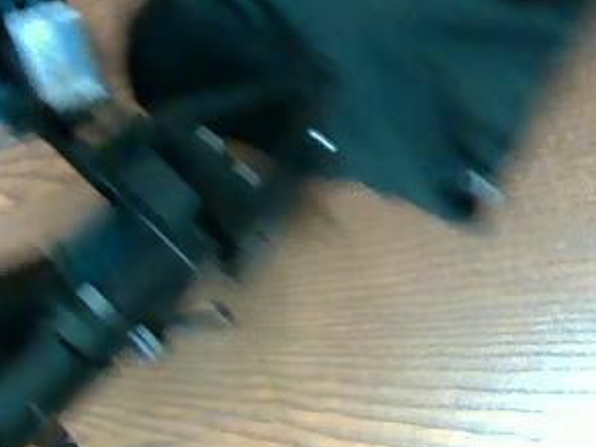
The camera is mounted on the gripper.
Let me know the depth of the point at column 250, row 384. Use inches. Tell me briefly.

Looks like 14.9 inches.

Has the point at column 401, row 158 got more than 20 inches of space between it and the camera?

no

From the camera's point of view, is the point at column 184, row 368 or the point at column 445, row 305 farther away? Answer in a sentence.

The point at column 184, row 368 lies farther out.

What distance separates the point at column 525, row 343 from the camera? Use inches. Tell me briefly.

Depth: 10.3 inches.

